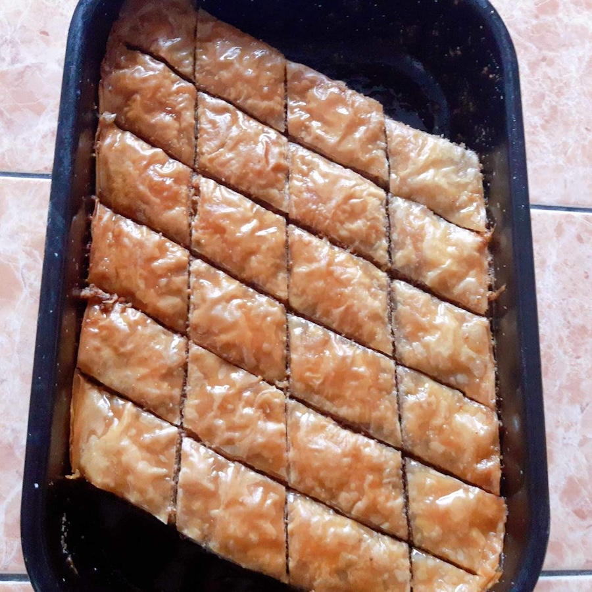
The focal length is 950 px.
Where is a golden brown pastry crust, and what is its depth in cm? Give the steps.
Position in the image: (122, 448)
Edges: (72, 384), (171, 510)
Size in pixels = √((171 − 72)² + (510 − 384)²) = 160 px
Physical size ≈ 8.3 cm
Distance = focal length × physical size ÷ size in pixels = 950 × 8.3 ÷ 160 = 49.3 cm
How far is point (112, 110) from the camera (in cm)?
52.9
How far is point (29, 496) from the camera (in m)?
0.452
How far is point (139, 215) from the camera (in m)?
0.521
